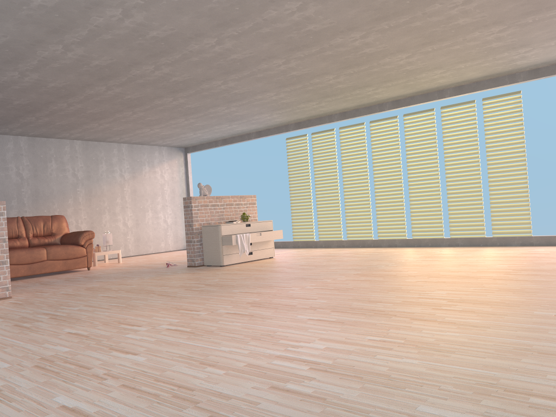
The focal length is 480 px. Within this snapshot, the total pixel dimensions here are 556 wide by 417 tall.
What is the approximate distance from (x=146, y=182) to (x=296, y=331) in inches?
341

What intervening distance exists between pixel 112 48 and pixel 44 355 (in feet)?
10.5

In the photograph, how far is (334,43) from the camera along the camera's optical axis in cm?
512

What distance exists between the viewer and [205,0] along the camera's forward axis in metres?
3.89

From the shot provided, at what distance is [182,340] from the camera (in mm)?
2849

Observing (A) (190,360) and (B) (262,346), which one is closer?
(A) (190,360)

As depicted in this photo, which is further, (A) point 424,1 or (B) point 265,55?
(B) point 265,55

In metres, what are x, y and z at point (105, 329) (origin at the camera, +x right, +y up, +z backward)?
(-1.19, -0.83, -3.31)

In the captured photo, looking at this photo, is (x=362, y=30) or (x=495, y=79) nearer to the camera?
(x=362, y=30)

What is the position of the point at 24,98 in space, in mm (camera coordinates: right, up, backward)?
(-3358, 1458, -6384)

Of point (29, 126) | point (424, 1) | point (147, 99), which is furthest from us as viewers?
point (29, 126)

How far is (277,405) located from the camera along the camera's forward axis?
1787mm

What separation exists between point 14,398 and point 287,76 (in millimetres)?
5015

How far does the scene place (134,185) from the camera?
10638 mm

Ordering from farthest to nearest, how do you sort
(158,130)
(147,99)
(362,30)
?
(158,130)
(147,99)
(362,30)

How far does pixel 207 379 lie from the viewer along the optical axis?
83.9 inches

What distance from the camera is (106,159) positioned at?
10152 mm

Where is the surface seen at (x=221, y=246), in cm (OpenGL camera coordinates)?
(-81, -55, -696)

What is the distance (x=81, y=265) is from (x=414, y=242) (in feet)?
17.9

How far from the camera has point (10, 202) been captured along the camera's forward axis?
867 cm

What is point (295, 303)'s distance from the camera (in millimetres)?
3753

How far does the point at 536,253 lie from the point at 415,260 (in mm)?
1446

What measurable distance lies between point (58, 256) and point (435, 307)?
20.2ft
